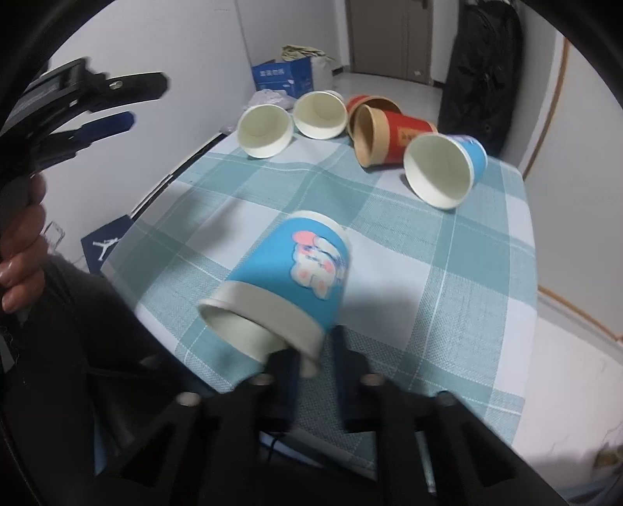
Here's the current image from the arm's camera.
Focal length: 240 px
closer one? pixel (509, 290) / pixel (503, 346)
Pixel (503, 346)
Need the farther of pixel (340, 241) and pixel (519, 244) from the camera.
Pixel (519, 244)
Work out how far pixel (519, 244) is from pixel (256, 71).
Approximately 1549 mm
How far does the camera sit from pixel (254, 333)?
Approximately 139 mm
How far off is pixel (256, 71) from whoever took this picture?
Approximately 1033 mm
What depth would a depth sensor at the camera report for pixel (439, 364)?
Approximately 132 mm
